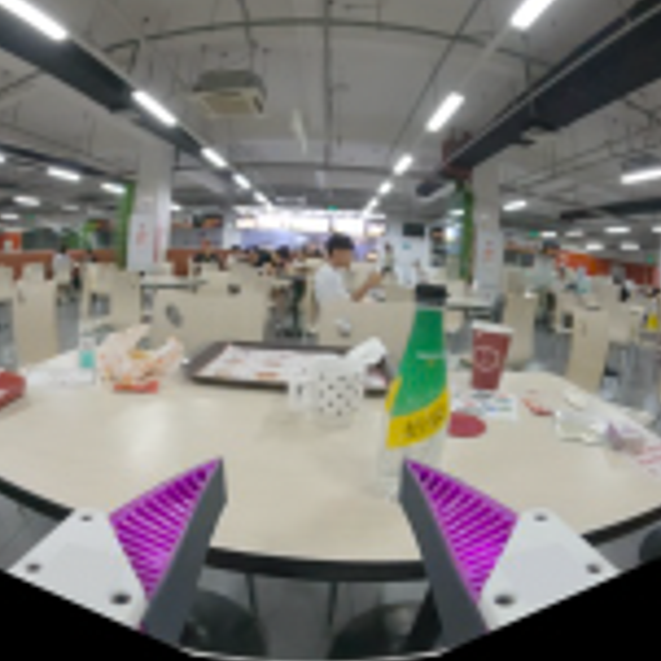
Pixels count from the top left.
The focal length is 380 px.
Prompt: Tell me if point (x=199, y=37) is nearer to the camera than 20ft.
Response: Yes.

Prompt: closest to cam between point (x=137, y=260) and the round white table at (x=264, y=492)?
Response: The round white table at (x=264, y=492).

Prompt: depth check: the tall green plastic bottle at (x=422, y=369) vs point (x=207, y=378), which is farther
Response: Point (x=207, y=378).

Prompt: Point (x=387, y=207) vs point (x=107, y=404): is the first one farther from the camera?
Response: Yes.

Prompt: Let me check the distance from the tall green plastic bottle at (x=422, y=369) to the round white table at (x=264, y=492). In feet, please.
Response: 0.6ft.

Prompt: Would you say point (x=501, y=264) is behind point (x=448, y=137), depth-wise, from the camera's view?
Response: Yes.

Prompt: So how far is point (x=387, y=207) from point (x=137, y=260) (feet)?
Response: 17.3ft.

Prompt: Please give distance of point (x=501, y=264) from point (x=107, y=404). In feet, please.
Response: 24.4ft.

